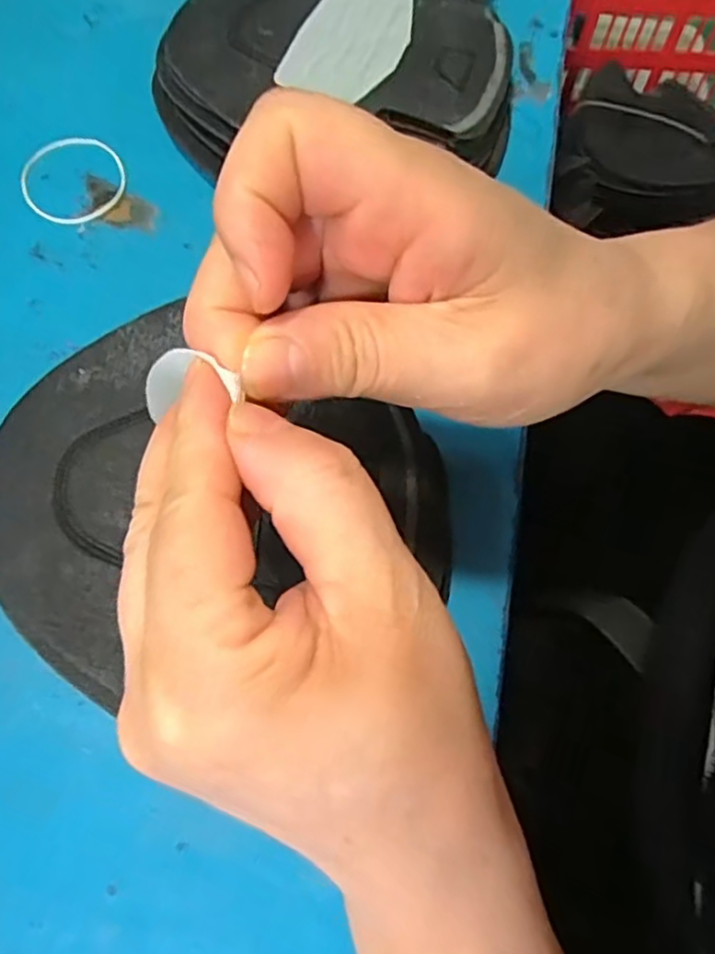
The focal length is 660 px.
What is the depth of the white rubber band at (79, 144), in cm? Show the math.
Endpoints: (19, 181), (127, 181)
True size ≈ 5.5 cm
Apparent size = 127 - 19 = 108 px
Depth = focal length * true size / apparent size = 660 * 5.5 / 108 = 33.6 cm
